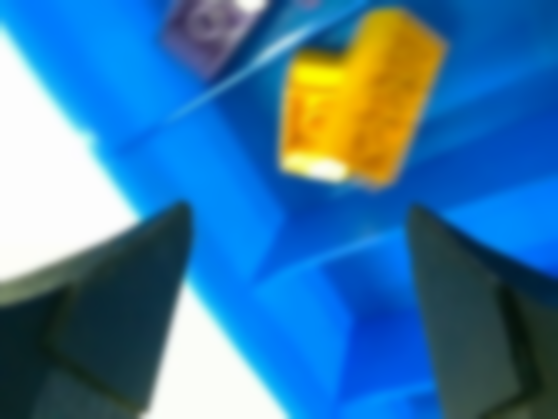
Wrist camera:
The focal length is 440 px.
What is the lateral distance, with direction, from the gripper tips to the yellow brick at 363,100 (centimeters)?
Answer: Right 2.5 cm.
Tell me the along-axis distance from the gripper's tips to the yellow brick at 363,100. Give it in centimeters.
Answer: 5.0 cm.
